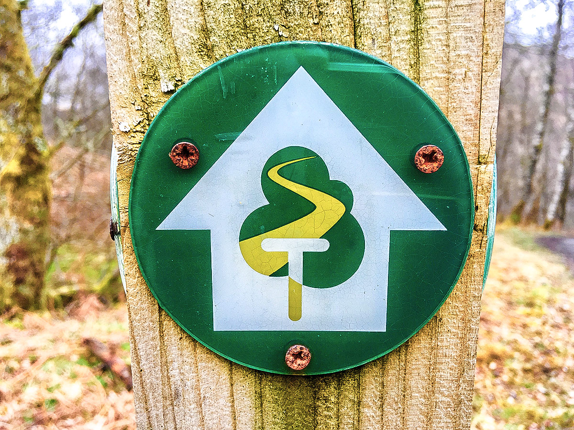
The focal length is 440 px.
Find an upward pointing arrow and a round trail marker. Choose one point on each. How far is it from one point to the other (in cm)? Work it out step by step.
Upward pointing arrow: pixel (247, 195), depth ≈ 11.6 cm
Round trail marker: pixel (301, 208), depth ≈ 11.7 cm
Gap in the image plane ≈ 1.5 cm
Depth gap = 11.7 − 11.6 = 0.1 cm
Distance = √(gap in the image plane² + depth gap²) = √(1.5² + 0.1²) = 1.5 cm
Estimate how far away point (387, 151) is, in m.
0.114
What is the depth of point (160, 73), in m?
0.115
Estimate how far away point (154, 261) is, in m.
0.119
